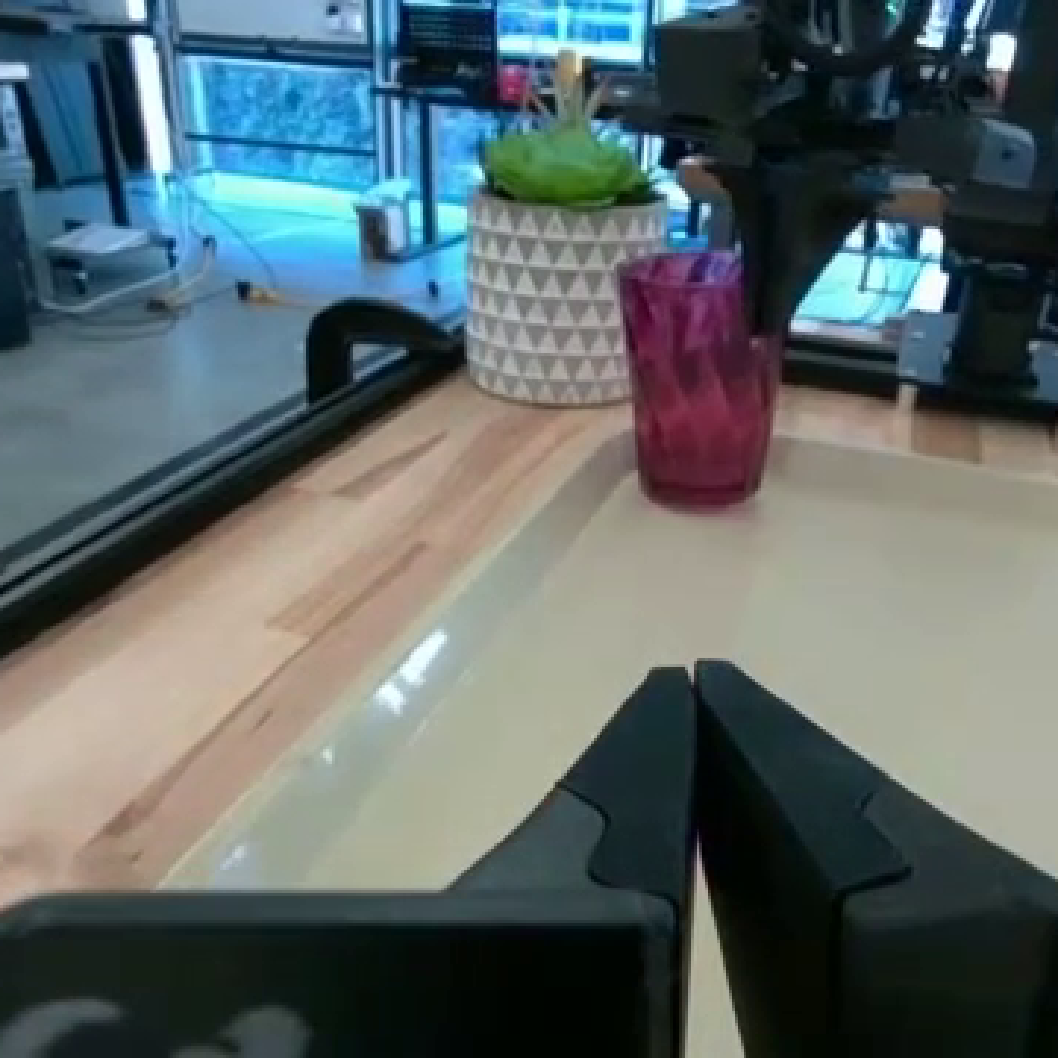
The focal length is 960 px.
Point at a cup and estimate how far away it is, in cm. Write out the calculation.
Location: (700, 374)
Edges: (693, 251), (719, 506)
Span in pixels = √((719 - 693)² + (506 - 251)²) = 256 px
True span ≈ 13.0 cm
Distance = focal length × true span / span in pixels = 960 × 13.0 / 256 = 48.8 cm
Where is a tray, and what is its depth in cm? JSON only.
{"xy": [1033, 677], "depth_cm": 38.3}
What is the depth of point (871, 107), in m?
0.38
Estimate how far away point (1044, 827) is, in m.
0.31
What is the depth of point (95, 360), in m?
3.16
